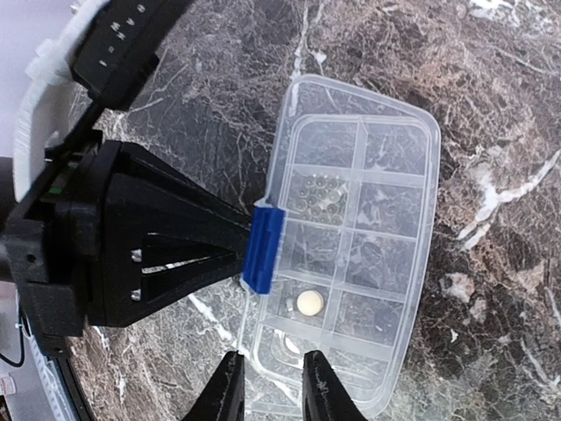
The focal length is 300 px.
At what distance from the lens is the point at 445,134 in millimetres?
124

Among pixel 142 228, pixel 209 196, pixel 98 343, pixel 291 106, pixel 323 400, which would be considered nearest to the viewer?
pixel 323 400

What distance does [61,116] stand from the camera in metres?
0.091

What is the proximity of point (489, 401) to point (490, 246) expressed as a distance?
73 mm

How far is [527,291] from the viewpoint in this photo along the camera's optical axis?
9.6cm

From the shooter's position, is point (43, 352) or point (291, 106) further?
point (291, 106)

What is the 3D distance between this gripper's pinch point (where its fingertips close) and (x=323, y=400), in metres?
0.033

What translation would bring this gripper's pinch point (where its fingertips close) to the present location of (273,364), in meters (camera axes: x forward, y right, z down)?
(0.053, 0.001, 0.030)

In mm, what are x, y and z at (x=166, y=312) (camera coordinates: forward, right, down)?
(186, -71, 68)

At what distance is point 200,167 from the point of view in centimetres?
18.9

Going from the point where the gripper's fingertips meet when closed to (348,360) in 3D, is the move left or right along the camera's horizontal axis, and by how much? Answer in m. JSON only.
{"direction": "right", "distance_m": 0.036}

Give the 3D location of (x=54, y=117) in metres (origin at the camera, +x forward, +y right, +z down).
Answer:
(0.085, -0.078, -0.034)

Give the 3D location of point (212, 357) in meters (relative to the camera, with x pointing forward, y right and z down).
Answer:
(0.164, -0.036, 0.088)

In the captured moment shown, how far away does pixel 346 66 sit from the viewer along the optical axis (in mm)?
152

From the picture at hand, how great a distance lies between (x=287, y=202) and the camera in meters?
0.156

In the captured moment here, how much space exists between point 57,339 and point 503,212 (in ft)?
0.614

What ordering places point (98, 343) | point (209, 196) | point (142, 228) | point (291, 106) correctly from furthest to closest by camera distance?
point (98, 343), point (291, 106), point (209, 196), point (142, 228)

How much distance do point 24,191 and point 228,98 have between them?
0.140 meters

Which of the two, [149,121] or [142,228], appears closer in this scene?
[142,228]

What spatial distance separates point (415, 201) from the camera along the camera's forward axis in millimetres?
127

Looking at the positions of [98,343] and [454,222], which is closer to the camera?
[454,222]

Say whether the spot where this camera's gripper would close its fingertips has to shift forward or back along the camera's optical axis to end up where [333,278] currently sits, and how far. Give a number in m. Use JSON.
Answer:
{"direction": "forward", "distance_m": 0.046}

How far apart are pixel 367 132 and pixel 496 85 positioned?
7.5cm

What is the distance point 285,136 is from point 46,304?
13.9cm

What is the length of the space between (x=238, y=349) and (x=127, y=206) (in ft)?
0.345

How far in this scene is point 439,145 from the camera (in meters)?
0.124

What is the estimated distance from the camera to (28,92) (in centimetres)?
6.5
